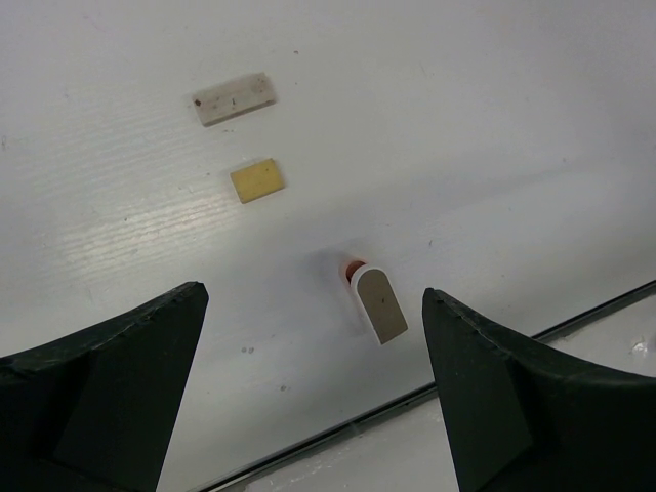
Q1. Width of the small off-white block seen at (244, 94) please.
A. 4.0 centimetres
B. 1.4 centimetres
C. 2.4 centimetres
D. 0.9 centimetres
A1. C

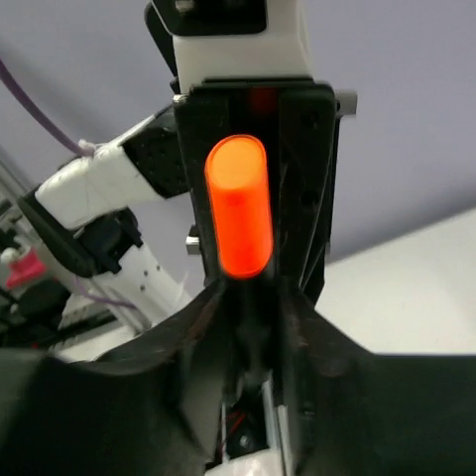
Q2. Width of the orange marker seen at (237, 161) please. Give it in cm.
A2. 1.6 centimetres.

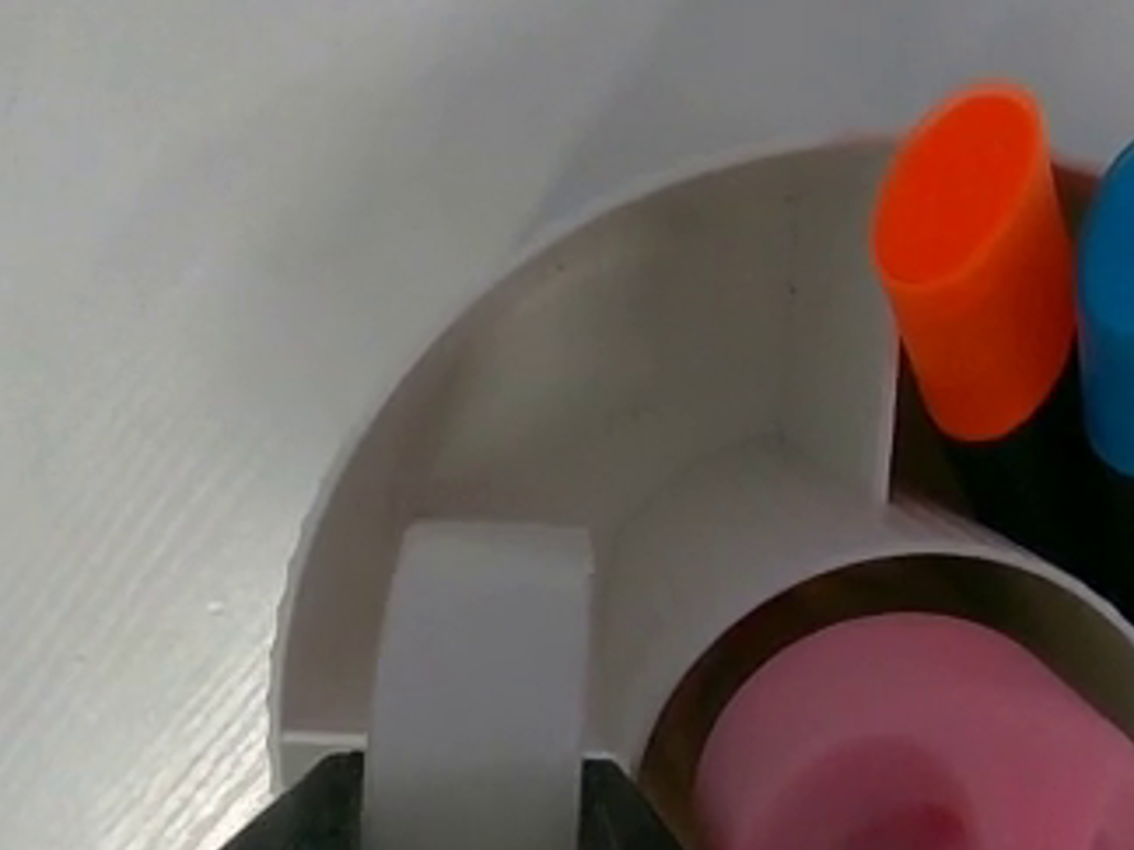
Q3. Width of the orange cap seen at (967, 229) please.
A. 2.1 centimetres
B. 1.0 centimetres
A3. A

